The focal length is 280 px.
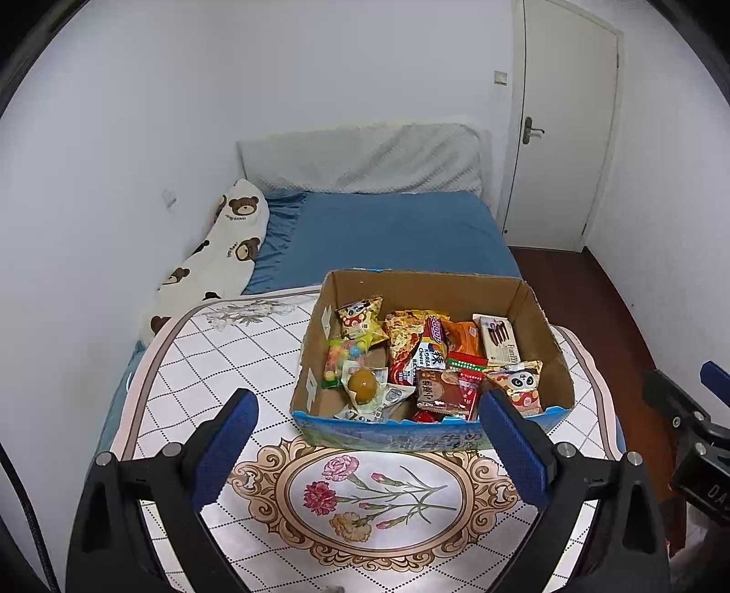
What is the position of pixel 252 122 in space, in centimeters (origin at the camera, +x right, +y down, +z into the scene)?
(-73.4, -119.7, 138.8)

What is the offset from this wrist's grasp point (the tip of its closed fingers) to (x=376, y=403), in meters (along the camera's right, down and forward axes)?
(0.012, 0.089, 0.222)

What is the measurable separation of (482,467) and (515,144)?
188.9cm

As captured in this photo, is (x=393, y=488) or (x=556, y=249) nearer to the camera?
(x=393, y=488)

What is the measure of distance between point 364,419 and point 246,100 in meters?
1.884

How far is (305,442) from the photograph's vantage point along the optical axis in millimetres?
351

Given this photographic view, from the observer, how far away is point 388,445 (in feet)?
1.057

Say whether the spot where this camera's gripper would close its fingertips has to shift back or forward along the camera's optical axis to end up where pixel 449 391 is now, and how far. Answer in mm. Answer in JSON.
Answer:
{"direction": "forward", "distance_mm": 217}

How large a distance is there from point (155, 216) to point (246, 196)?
58.0cm

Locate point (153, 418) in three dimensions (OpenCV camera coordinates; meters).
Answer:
(-0.348, 0.177, 0.331)

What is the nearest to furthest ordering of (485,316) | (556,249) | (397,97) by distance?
(485,316) < (397,97) < (556,249)

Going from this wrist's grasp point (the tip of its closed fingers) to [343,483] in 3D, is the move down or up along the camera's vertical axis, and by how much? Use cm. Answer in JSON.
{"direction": "down", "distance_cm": 19.1}

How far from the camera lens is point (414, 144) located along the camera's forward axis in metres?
1.471

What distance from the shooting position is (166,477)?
0.052m

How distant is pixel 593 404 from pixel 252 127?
2054mm

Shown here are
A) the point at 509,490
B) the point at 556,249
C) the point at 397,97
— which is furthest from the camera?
the point at 556,249

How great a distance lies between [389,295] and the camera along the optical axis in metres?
0.478

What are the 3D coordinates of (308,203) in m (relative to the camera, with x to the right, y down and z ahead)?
(-0.358, -0.642, 1.589)

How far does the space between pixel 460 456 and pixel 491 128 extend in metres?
1.824

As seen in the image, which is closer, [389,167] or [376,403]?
[376,403]

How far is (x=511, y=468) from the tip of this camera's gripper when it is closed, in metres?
0.076

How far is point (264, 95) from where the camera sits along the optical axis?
4.153 feet

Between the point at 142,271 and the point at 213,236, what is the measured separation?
0.438 meters

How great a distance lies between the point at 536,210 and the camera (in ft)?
5.644

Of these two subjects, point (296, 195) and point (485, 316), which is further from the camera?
point (296, 195)

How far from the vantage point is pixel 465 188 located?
163.6 cm

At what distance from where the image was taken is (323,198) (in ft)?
5.319
